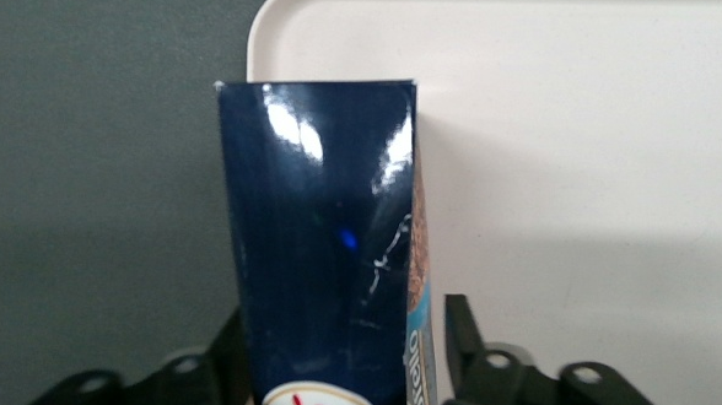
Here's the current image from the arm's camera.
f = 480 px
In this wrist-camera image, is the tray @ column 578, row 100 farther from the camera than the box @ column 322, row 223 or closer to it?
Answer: Farther.
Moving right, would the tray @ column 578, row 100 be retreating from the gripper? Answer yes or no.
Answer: Yes.
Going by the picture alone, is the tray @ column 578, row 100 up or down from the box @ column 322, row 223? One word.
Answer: Up.
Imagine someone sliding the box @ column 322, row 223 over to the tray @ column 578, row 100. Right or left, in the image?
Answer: Right.
